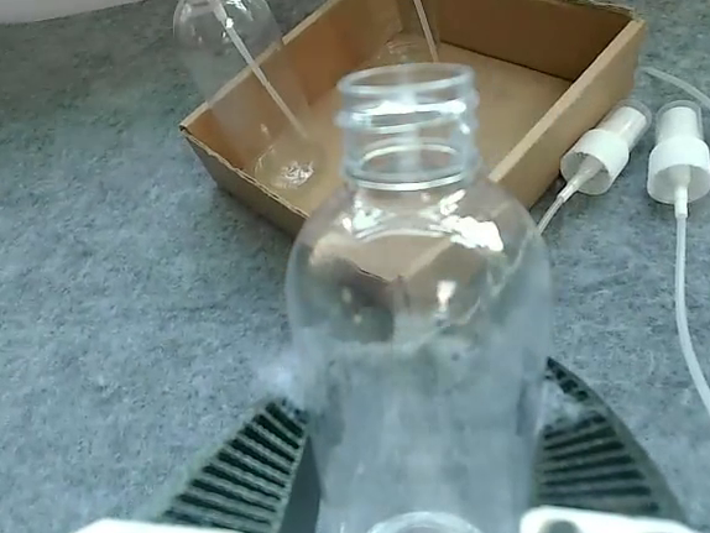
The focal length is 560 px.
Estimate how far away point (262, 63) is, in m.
0.242
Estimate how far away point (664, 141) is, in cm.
22.8
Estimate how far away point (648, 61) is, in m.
0.275
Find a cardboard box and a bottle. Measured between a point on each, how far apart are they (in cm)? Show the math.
Cardboard box: pixel (553, 57), depth ≈ 27.5 cm
Bottle: pixel (226, 32), depth ≈ 22.4 cm
Difference in the image plane ≈ 14.7 cm
Depth difference = 27.5 - 22.4 = 5.1 cm
Distance = sqrt(difference in the image plane^2 + depth difference^2) = sqrt(14.7^2 + 5.1^2) = 15.6 cm
